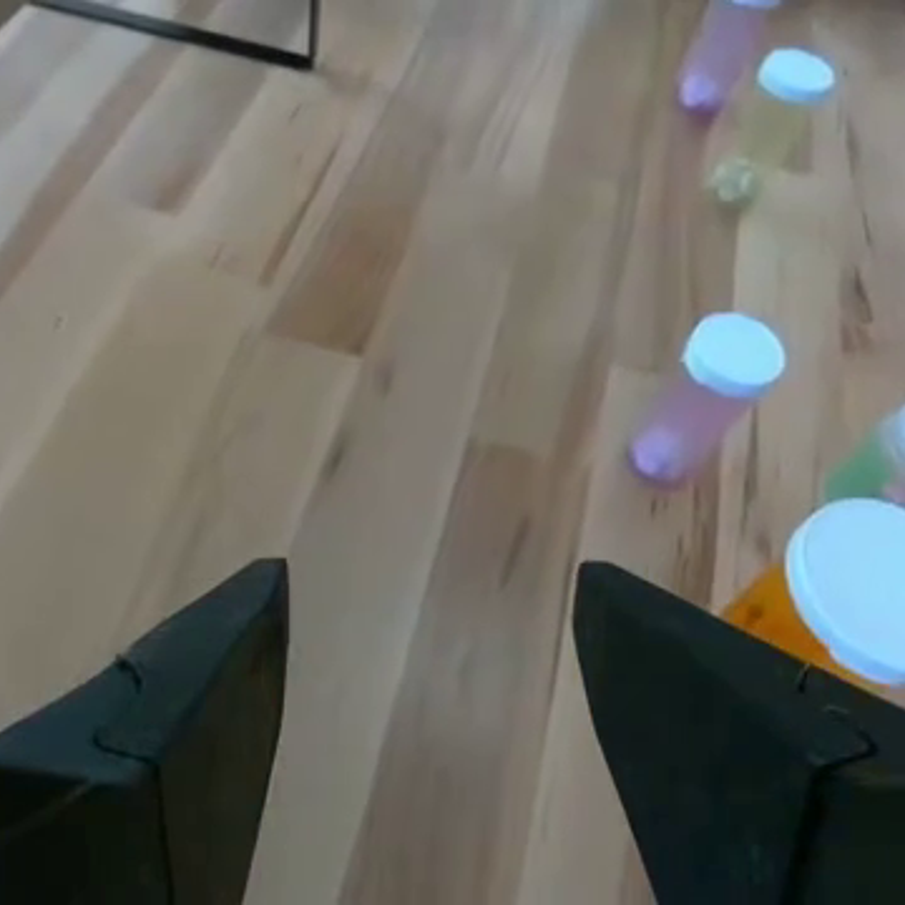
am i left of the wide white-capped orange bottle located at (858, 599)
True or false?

True.

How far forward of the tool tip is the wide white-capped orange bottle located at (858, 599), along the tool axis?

Roughly 0.069 metres.

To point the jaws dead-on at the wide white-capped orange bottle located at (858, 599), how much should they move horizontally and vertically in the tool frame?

0.102 metres right; 0.039 metres down.

